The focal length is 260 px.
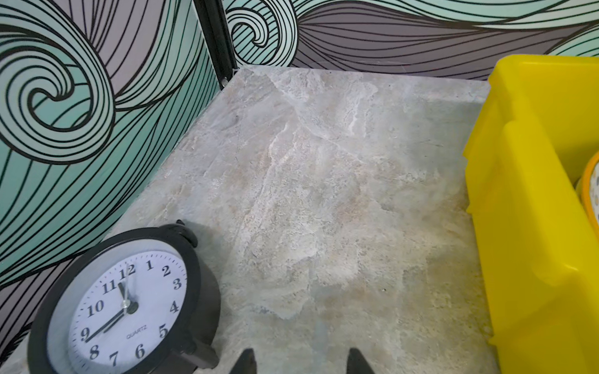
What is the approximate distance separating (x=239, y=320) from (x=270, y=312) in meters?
0.023

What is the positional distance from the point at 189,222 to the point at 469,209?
0.251 metres

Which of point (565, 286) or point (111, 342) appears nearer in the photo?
point (565, 286)

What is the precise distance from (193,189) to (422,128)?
0.262m

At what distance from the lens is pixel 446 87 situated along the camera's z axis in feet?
1.179

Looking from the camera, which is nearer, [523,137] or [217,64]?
[523,137]

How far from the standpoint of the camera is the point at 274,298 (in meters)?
0.197

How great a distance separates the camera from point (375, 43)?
40.0cm

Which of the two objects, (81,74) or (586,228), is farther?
(81,74)

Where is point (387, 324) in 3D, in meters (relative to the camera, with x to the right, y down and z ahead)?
(0.062, 0.090, 0.178)

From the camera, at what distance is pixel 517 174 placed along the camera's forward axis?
5.18 inches

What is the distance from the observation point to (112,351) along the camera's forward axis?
0.154 meters

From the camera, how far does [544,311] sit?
0.363ft

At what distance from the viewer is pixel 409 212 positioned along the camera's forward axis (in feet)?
0.779

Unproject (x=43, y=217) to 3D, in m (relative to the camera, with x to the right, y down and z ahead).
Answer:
(-0.237, 0.027, 0.245)

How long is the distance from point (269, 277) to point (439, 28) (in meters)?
0.374

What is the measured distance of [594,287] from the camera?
0.091 m
